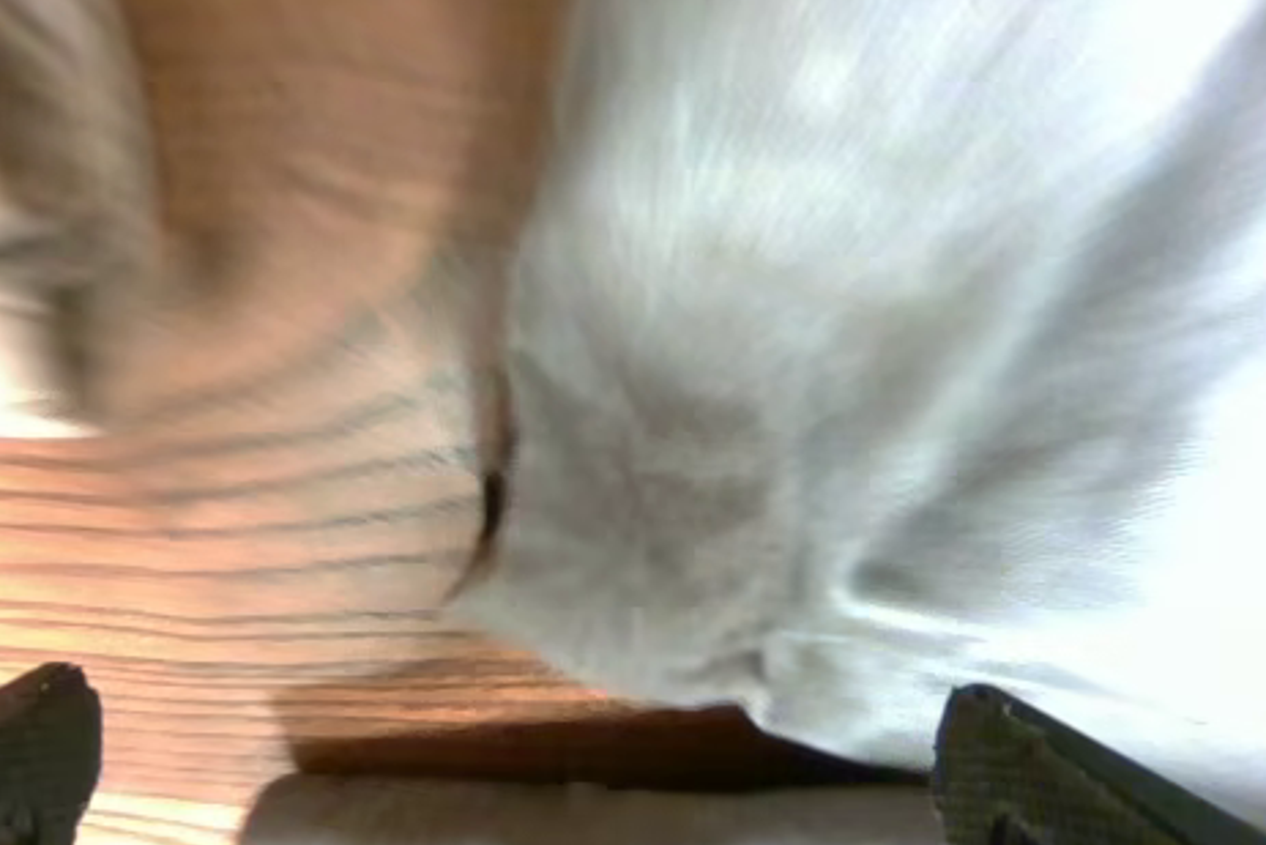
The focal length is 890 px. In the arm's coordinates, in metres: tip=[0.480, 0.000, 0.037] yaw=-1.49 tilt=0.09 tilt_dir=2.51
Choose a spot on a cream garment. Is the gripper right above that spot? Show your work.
Cream garment: at (952, 313)
Where the gripper would land: (532, 496)
Error right in the image ≈ 0.052 m
Error up in the image ≈ 0.032 m
Image right, in the arm's axes = (cos(yaw), sin(yaw)) = (cos(-1.49), sin(-1.49)) = (0.081, -0.997)
Image up, in the arm's axes = (-sin(yaw), cos(yaw)) = (0.997, 0.081)
Move = error right × image right + error up × image up = 0.052 × (0.081, -0.997) + 0.032 × (0.997, 0.081) = (0.036, -0.049) m
Target = tip + move = (0.480, 0.000) + (0.036, -0.049) = (0.516, -0.049) m
Length of the move = √(0.036² + (-0.049)²) = 0.061 m
Lined up (within 0.02 m)? 0.061 ≥ 0.02, so no
